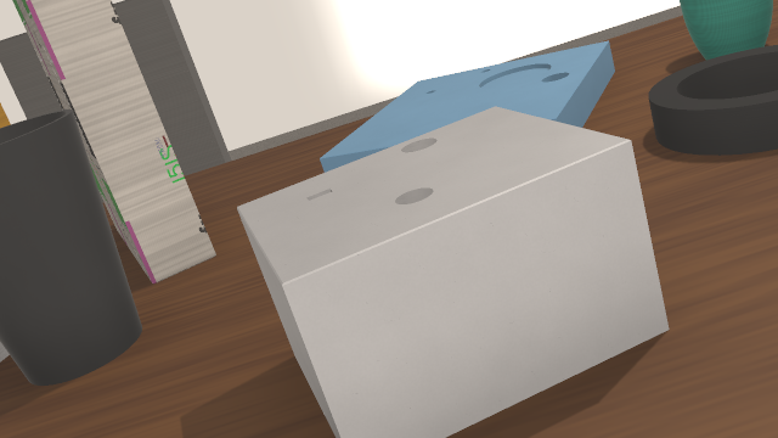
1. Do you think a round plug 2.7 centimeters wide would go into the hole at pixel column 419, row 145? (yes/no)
No
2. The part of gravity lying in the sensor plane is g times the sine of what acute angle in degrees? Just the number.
71
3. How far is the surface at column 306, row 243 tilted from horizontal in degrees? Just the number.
0
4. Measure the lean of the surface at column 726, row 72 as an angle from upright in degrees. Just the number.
0
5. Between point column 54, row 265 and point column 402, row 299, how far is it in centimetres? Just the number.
19.6
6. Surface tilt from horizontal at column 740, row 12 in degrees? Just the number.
83
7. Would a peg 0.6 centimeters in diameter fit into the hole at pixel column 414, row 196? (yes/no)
Yes
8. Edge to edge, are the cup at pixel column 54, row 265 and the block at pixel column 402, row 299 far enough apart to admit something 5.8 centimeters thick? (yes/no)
Yes
